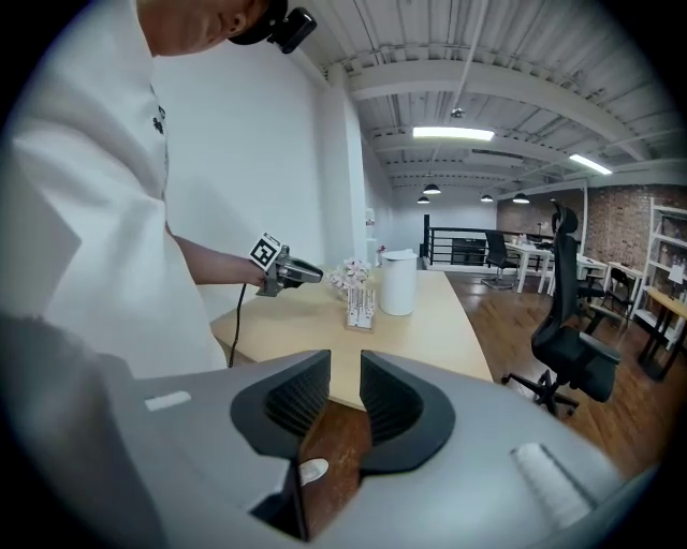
<question>Is point (449, 221) nearer the camera than point (229, 141), or is it the reverse?</question>
<answer>point (229, 141)</answer>
<question>Roughly how far is point (229, 141) from point (333, 202) in the actual scene in m? A rough figure will do.</question>
<answer>1.02 meters</answer>
<question>Are the camera and point (333, 202) more than 0.85 meters apart?</question>
<answer>yes</answer>
<question>Identify the one closer to the camera: point (463, 345) or point (284, 328).</question>
<answer>point (463, 345)</answer>
<question>What's the camera depth reading for point (289, 174) in m? A rough figure will do.</question>
<answer>1.03 meters</answer>
<question>Find the real distance, not the image one, between point (463, 345) and point (399, 222). Measure in m. A rough figure will do.</question>
<answer>5.61 meters</answer>
<question>Tell me the distance between the camera and point (399, 222). Measure in m. A rough figure will do.</question>
<answer>5.42 meters</answer>
<question>How distant is point (449, 221) from point (284, 328) in m? A rough figure will do.</question>
<answer>5.99 meters</answer>
